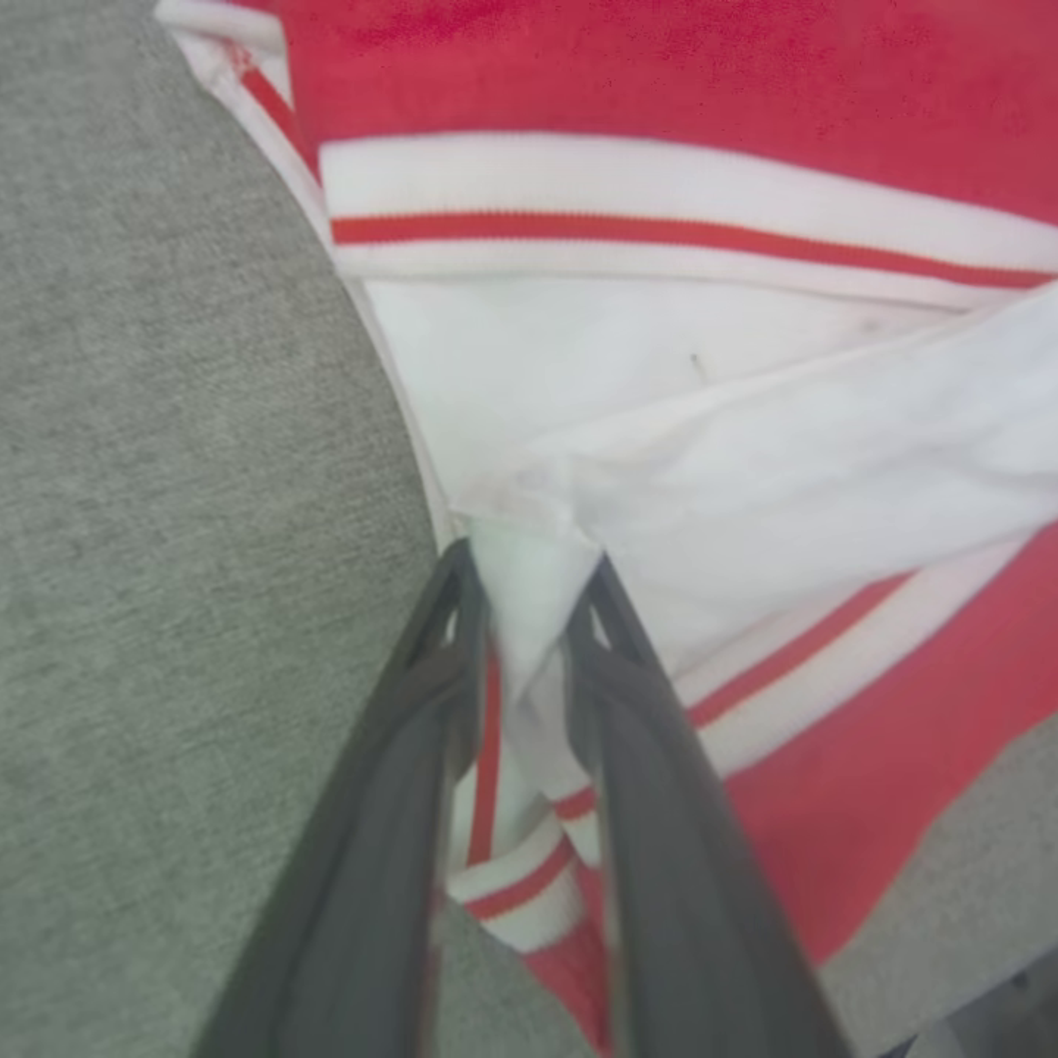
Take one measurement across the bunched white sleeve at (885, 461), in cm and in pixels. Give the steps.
Actual span ≈ 3.9 cm
Endpoints: (850, 349), (918, 567)
Apparent span = √((918 - 850)² + (567 - 349)²) = 228 px
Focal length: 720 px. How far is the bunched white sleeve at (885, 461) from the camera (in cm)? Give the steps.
Depth = focal length × actual span / apparent span = 720 × 3.9 / 228 = 12.3 cm
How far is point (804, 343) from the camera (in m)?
0.126
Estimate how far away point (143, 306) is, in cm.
11.3
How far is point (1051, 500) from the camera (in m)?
0.125
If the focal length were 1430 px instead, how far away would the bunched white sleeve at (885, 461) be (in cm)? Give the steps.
Depth = focal length × actual span / apparent span = 1430 × 3.9 / 228 = 24.5 cm
